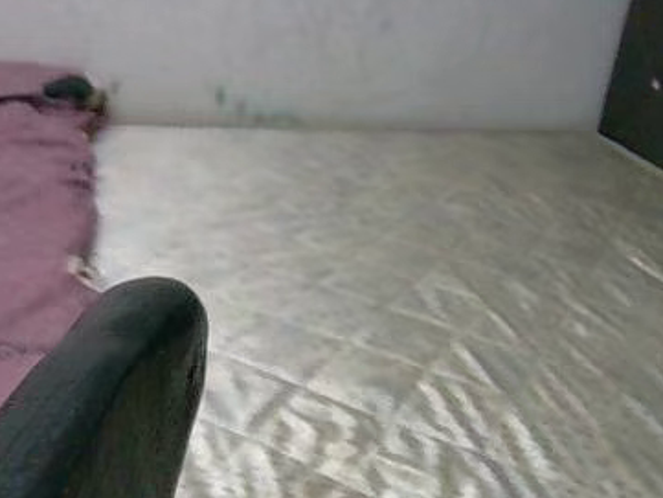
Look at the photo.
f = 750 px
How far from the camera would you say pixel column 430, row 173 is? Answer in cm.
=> 132.9
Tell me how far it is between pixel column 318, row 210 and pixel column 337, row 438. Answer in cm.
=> 50.7
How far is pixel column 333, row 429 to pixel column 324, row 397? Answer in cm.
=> 4.7
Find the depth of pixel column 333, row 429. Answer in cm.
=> 68.8
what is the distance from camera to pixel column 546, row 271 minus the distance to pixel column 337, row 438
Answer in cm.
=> 35.4
